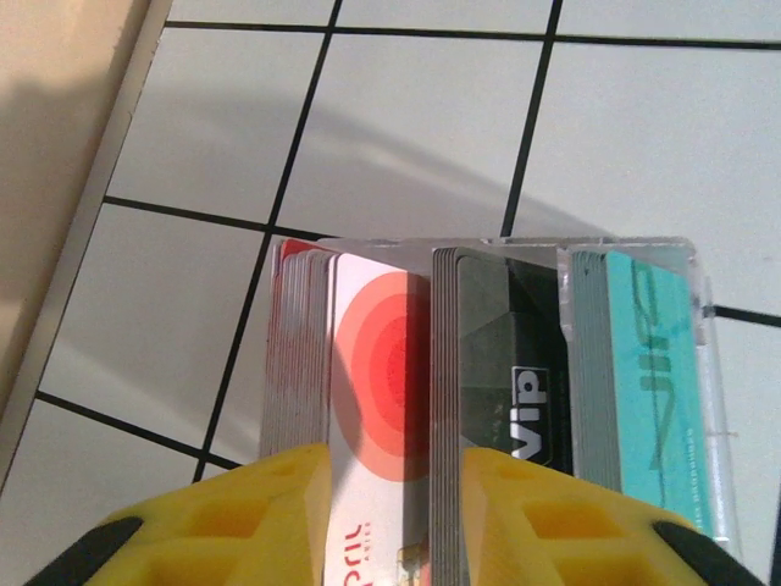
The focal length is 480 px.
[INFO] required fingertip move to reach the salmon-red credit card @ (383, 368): Left: 3 millimetres, up: 5 millimetres, forward: 28 millimetres
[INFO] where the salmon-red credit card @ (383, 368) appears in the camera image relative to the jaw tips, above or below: Above
